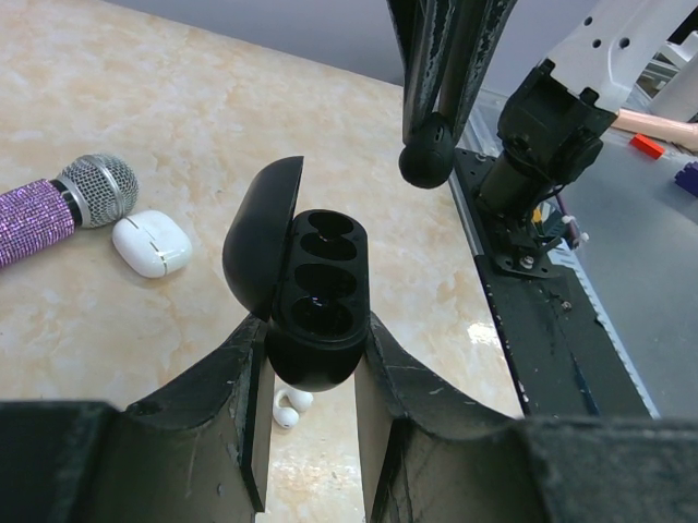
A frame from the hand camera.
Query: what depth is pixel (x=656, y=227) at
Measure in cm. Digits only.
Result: 63.9
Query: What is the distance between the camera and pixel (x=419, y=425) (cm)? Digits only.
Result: 7.3
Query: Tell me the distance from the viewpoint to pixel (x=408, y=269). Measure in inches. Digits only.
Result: 16.7
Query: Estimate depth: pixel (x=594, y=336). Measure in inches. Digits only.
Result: 17.4
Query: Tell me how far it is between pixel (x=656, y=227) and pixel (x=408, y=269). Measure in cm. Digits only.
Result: 41.1
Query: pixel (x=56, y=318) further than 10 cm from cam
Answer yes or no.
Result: Yes.
